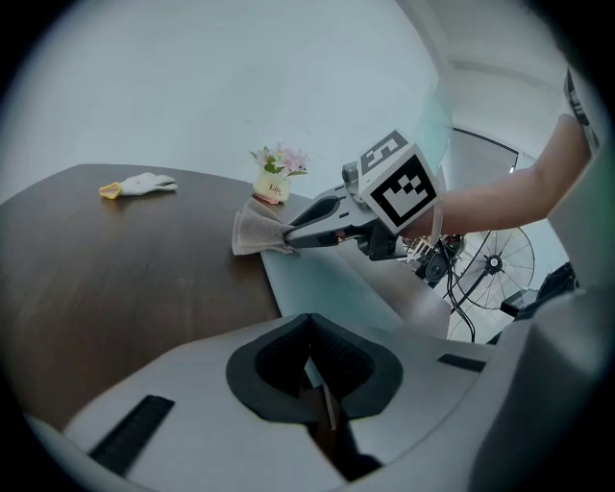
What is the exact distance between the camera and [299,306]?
5.77 inches

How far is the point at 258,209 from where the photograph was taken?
0.632 feet

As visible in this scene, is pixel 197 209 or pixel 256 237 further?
pixel 197 209

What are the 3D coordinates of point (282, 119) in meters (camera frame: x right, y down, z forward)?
(-0.119, -0.556, 0.521)

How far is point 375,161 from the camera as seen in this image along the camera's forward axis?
0.12 meters

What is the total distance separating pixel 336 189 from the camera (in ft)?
0.69

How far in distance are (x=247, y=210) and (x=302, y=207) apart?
1.306ft

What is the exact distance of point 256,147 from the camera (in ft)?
1.77

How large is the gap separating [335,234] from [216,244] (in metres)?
0.17

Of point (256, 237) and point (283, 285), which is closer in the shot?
point (283, 285)

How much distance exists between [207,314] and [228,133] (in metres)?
0.66

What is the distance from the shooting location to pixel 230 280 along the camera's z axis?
15.2 centimetres

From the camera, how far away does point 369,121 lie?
0.72 m

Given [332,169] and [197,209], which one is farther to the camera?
[332,169]

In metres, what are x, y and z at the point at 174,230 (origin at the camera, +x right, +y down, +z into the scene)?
(-0.203, -0.023, 0.173)

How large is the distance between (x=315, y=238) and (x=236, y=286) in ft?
0.36

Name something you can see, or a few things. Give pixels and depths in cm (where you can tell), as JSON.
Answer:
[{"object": "pale teal notebook", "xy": [331, 283]}, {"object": "cloth", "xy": [255, 234], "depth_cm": 18.8}, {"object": "fan", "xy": [504, 265]}]

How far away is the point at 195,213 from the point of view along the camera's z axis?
233 mm
